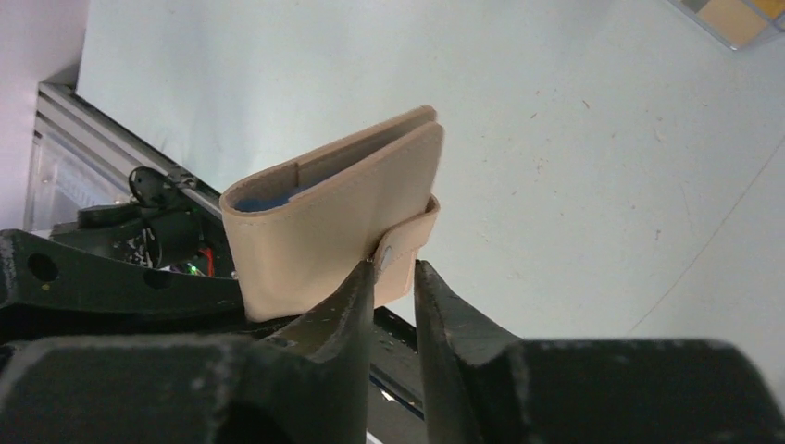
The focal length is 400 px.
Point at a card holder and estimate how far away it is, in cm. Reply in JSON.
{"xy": [336, 208], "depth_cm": 11.9}
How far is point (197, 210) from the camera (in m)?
0.46
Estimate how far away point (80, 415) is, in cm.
3.1
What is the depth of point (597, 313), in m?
0.32
